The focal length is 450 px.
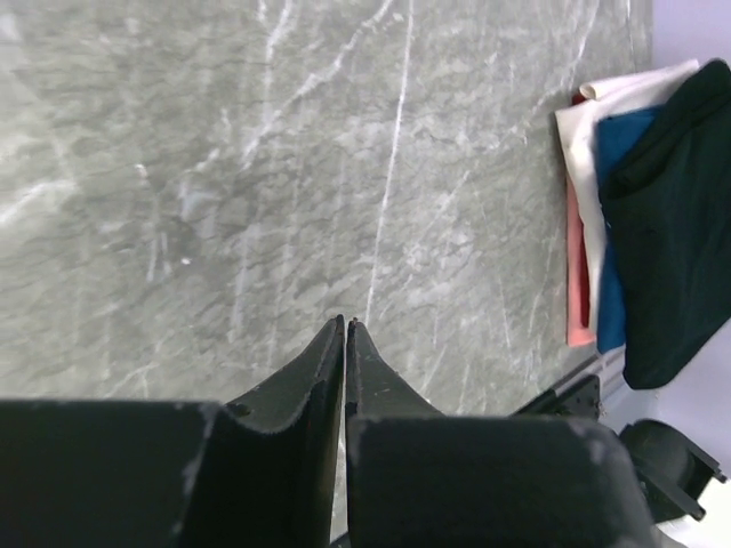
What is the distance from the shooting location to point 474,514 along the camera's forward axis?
2.9 cm

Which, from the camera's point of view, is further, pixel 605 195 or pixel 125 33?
pixel 605 195

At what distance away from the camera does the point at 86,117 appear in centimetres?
22.7

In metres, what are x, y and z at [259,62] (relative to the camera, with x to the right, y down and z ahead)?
(-0.064, -0.132, 0.273)

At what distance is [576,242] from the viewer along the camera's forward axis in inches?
18.88

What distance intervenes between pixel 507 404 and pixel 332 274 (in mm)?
268

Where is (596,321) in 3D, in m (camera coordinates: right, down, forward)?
(0.243, 0.046, 0.463)

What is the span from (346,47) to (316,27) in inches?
0.95

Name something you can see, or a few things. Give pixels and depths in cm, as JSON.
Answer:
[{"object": "white t-shirt", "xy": [583, 148], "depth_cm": 41.6}, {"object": "navy blue t-shirt", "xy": [623, 148], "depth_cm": 40.2}, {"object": "pink t-shirt", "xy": [579, 285], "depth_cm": 48.9}, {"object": "black t-shirt", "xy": [680, 228], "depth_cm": 38.0}]

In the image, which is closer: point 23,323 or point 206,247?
point 23,323

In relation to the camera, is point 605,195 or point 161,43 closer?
point 161,43

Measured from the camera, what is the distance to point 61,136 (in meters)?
0.222

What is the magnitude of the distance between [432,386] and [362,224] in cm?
16.6

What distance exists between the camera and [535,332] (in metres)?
0.482

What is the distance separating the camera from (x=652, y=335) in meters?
0.429

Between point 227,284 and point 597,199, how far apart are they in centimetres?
35.0

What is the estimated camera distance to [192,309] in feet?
0.893

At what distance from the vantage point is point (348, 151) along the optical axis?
0.318 meters
